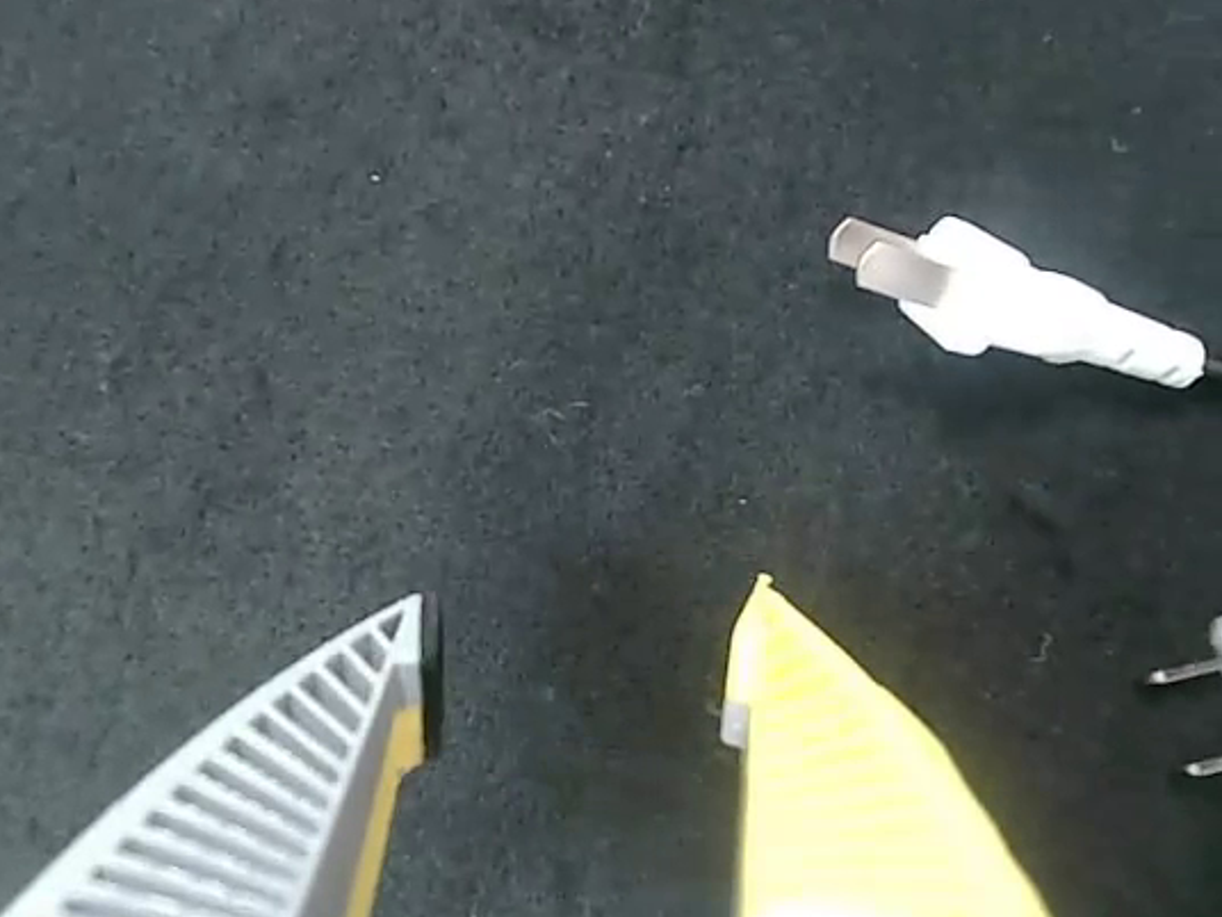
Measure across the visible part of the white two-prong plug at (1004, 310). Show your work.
Actual size ≈ 5.2 cm
Opposite edges: (838, 227), (1154, 385)
Size in the image = √((1154 - 838)² + (385 - 227)²) = 353 px
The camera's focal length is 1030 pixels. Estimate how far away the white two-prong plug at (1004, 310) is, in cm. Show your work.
Distance from the camera = focal length · actual size / size in the image = 1030 · 5.2 / 353 = 15.2 cm
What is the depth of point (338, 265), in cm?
15.9
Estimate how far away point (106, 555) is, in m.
0.159
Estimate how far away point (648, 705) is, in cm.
15.3
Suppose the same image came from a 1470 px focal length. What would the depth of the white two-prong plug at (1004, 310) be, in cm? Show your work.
Distance from the camera = focal length · actual size / size in the image = 1470 · 5.2 / 353 = 21.7 cm
